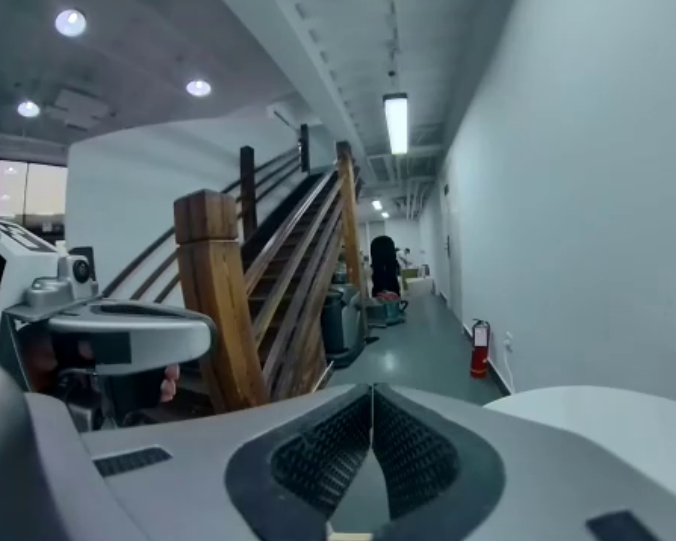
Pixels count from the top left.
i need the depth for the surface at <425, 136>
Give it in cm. 285.9 cm
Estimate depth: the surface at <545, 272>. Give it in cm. 79.2 cm
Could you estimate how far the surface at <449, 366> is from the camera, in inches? 72.0 in
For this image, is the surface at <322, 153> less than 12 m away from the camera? yep
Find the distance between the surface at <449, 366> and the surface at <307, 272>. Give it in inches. 59.2 in
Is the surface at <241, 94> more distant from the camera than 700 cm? nope
